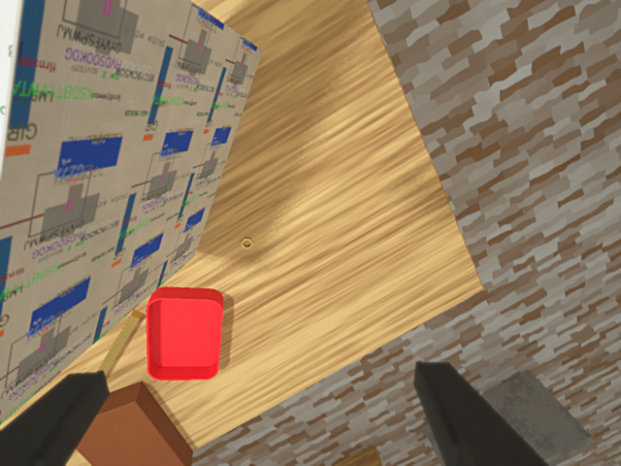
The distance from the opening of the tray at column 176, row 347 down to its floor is 0.7 inches.
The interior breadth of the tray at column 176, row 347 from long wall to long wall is 2.4 inches.
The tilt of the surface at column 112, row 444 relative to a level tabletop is 0 deg.
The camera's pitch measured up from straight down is 26 deg.
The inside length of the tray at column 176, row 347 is 3.6 inches.
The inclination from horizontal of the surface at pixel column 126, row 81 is 72 deg.
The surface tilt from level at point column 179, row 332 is 0 deg.
